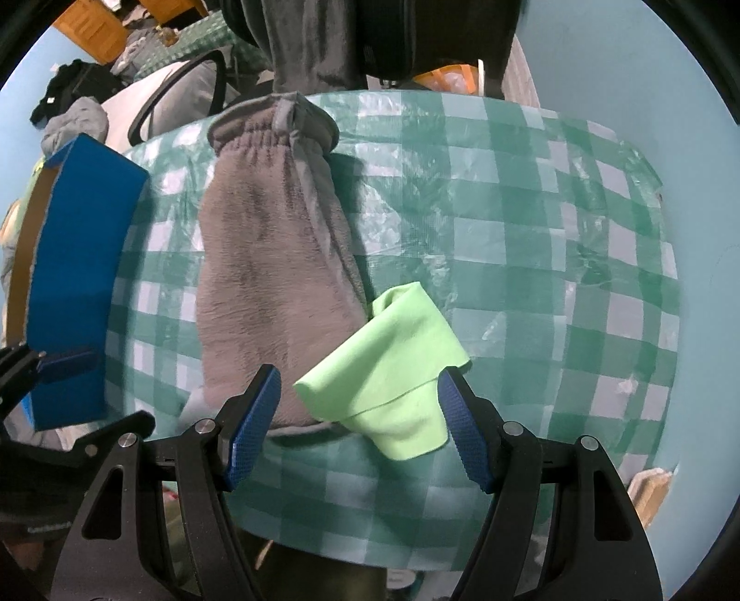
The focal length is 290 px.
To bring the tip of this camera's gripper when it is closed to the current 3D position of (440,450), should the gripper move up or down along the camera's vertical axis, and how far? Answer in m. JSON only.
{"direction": "down", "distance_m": 0.058}

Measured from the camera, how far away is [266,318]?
14.6 centimetres

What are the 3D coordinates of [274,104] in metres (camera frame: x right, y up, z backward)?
(-0.050, 0.117, -0.136)

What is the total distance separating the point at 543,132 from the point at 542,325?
155mm

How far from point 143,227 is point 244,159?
0.586 ft

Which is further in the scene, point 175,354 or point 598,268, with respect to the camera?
point 175,354

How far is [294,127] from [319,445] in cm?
20.2

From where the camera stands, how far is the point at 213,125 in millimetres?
142

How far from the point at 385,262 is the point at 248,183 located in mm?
95

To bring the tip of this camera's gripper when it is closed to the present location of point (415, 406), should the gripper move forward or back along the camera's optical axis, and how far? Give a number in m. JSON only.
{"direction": "forward", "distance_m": 0.021}

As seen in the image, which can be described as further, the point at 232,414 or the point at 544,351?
the point at 544,351

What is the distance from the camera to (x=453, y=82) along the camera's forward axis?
0.546m

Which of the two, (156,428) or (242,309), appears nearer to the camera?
(242,309)

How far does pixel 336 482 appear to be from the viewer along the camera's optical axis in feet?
0.546

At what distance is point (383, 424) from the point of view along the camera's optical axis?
0.493 feet

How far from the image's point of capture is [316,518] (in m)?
0.165

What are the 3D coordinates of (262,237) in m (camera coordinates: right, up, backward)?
(-0.053, 0.035, -0.151)

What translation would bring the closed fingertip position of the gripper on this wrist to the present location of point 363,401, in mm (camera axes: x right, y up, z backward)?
(2, -19, -19)

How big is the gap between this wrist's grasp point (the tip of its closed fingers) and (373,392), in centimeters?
2.5

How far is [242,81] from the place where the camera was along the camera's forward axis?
1.037 meters

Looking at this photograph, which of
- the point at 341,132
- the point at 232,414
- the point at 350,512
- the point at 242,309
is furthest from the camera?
the point at 341,132

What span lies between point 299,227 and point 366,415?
0.110 meters

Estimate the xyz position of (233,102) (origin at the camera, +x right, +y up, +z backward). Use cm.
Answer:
(-29.6, 47.0, -51.3)

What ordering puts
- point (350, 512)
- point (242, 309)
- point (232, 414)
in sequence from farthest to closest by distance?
point (350, 512) → point (242, 309) → point (232, 414)

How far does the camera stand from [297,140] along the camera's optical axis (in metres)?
0.148

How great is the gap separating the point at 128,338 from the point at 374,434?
0.828 ft

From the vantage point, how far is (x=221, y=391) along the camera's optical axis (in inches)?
5.56
